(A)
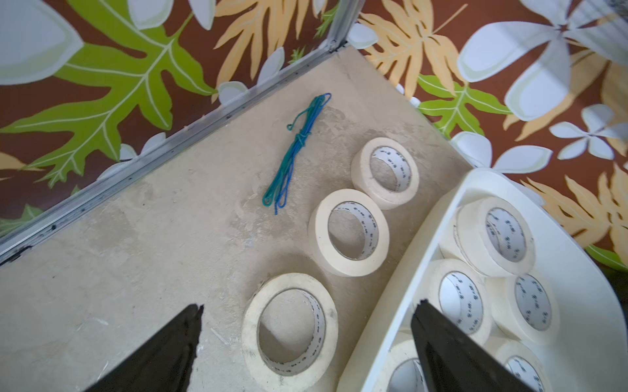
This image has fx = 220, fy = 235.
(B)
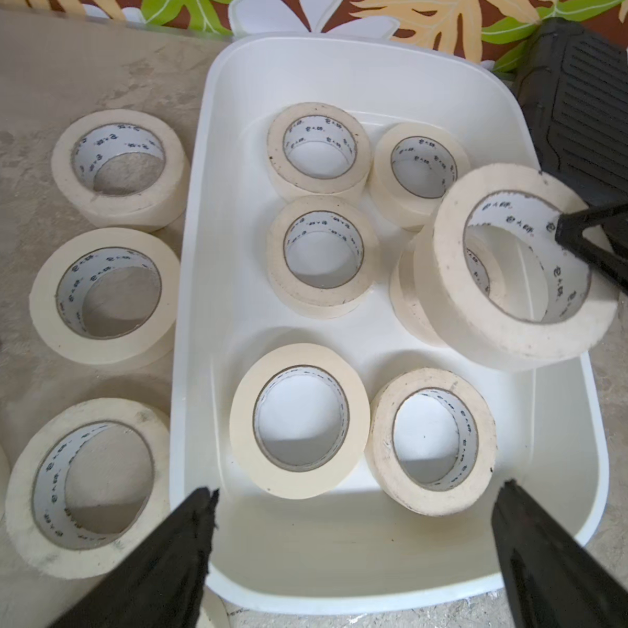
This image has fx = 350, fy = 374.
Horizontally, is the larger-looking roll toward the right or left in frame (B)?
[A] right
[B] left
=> A
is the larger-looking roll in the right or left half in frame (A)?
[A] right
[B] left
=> A
